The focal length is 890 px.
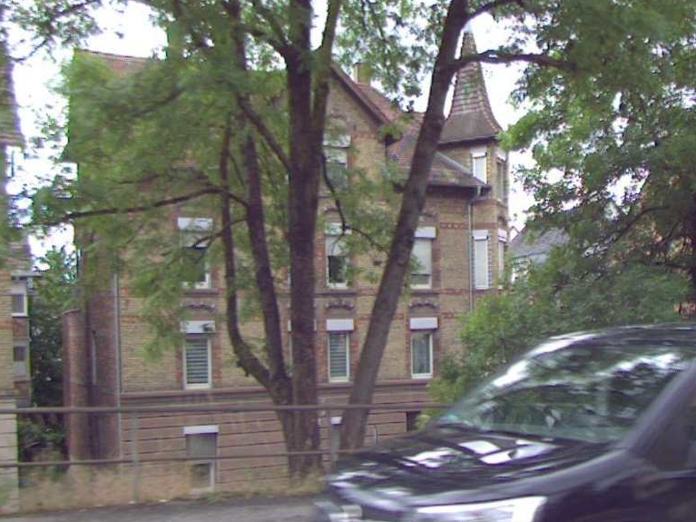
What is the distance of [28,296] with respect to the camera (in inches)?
1959

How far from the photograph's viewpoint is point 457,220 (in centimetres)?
3345

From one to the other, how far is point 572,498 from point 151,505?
5.03 metres

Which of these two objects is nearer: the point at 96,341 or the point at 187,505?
the point at 187,505

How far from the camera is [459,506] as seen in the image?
165 inches

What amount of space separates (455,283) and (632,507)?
1163 inches

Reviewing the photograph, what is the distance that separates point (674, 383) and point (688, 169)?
40.5 ft

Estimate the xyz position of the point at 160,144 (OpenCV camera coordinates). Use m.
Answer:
(-2.55, -1.50, 12.59)

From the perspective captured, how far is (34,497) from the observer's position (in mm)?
7903

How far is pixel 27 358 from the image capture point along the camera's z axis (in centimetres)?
5220

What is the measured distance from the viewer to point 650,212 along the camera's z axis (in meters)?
19.5

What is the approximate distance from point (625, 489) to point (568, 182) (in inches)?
606

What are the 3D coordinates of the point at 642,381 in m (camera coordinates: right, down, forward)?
(1.71, 0.67, 5.04)

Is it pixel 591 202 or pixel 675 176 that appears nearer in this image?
pixel 675 176

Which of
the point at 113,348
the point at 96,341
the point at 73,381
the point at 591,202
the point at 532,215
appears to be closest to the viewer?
the point at 532,215

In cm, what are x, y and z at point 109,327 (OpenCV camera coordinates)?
(-775, 212, 2963)

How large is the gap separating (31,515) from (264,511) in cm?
195

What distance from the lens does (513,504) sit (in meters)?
3.93

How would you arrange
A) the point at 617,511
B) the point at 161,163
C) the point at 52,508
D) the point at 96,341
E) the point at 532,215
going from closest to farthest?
the point at 617,511 < the point at 52,508 < the point at 161,163 < the point at 532,215 < the point at 96,341

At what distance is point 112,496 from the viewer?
26.5ft

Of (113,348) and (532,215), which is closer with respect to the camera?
(532,215)

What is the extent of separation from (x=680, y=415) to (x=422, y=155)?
699cm

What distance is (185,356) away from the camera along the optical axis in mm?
29369
